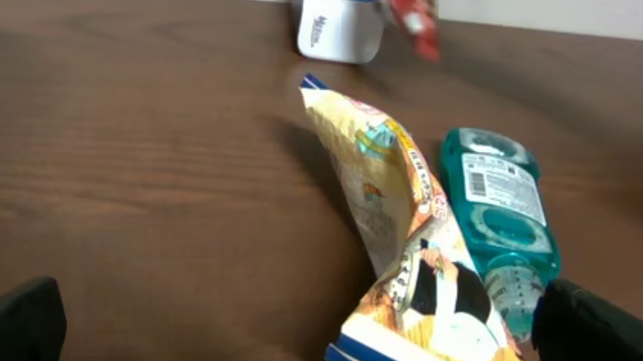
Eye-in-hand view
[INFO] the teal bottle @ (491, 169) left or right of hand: right
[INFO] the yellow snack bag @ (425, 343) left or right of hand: right
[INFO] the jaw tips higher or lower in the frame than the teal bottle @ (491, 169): lower
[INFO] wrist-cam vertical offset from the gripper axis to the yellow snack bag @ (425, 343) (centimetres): down 9.1
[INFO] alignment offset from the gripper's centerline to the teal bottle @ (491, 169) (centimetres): right 14.3 / down 11.2
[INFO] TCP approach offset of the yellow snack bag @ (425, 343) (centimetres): 7.0
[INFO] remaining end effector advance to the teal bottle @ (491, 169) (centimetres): 24.3
